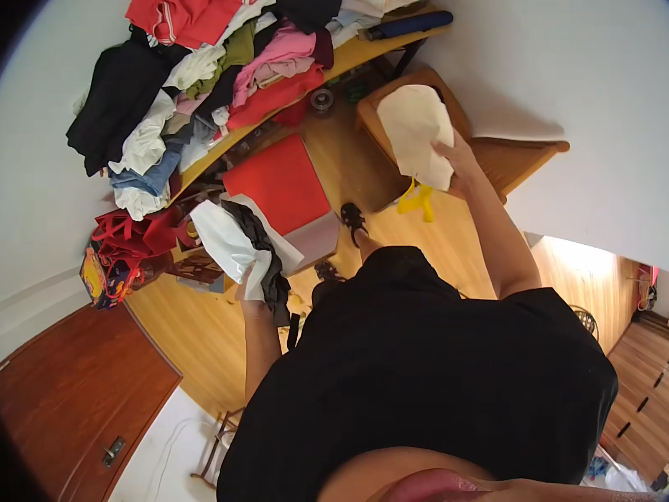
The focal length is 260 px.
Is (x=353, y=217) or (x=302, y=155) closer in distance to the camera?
(x=302, y=155)

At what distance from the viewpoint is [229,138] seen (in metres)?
0.69

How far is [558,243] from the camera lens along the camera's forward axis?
145.4 cm

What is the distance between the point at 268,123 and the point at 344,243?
80.7 cm

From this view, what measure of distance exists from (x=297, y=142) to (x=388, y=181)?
0.60 meters

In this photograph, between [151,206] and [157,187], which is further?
[151,206]

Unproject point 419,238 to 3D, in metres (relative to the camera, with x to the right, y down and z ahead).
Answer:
(0.504, -0.072, 1.478)

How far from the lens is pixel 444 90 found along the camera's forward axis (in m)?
0.89

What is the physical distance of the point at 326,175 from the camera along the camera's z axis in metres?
1.46

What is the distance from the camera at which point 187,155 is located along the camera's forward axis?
2.150 feet

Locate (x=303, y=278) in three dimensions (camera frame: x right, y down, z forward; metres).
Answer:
(-0.188, 0.162, 1.545)

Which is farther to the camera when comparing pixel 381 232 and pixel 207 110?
pixel 381 232

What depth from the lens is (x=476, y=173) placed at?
419mm

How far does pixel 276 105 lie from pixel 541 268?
206.8 cm

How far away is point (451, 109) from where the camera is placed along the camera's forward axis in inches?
36.31

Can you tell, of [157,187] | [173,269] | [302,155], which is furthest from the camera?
[173,269]

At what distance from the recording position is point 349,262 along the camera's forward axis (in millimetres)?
1450

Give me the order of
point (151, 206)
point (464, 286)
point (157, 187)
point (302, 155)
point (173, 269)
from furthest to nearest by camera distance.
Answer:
point (464, 286), point (173, 269), point (302, 155), point (151, 206), point (157, 187)

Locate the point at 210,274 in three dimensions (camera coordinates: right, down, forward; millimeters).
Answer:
(-645, 123, 1229)

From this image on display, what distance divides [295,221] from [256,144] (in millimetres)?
652

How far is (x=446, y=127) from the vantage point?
17.50 inches

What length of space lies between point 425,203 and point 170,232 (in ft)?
3.75

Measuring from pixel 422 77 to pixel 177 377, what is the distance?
2540mm
